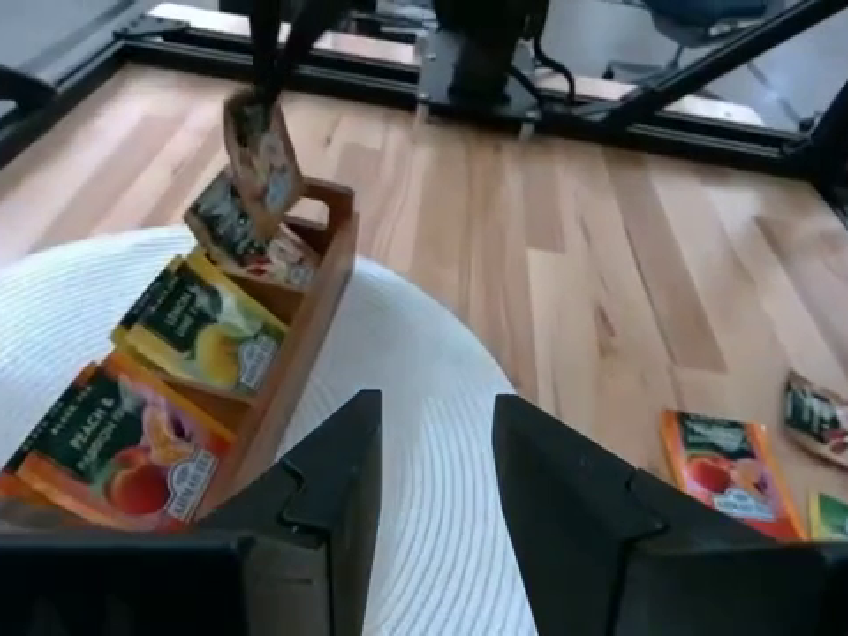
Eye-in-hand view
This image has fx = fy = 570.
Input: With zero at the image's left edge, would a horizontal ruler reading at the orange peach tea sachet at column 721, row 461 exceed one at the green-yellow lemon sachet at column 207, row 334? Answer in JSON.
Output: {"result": "yes"}
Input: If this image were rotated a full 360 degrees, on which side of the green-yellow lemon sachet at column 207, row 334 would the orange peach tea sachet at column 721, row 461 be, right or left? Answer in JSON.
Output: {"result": "right"}
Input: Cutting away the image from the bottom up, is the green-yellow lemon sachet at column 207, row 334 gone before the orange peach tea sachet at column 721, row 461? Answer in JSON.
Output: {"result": "no"}
